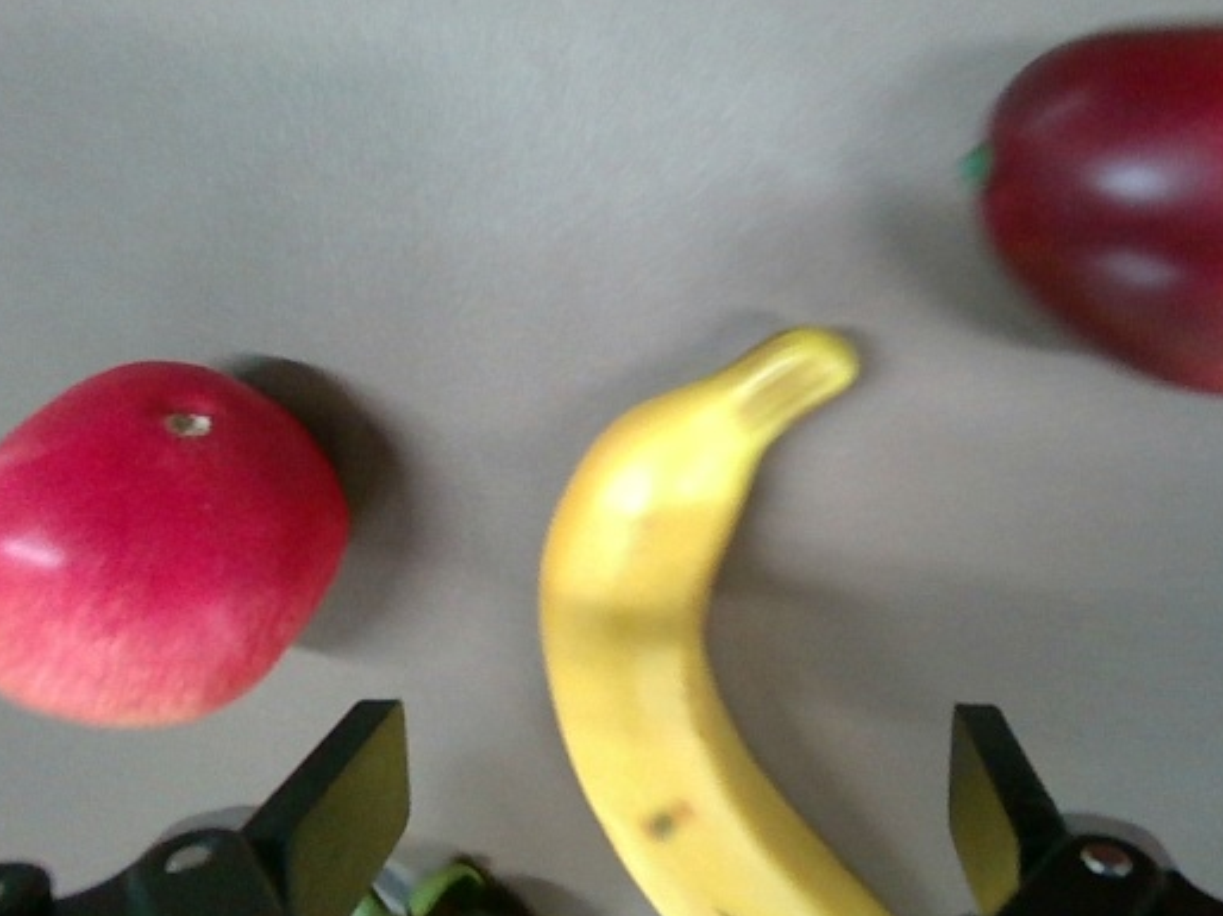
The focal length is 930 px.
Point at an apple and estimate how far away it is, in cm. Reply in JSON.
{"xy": [160, 519], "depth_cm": 18.1}
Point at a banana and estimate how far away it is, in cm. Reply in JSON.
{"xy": [719, 852], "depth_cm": 20.5}
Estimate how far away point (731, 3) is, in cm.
19.9
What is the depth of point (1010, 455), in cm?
21.1
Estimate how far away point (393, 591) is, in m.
0.245
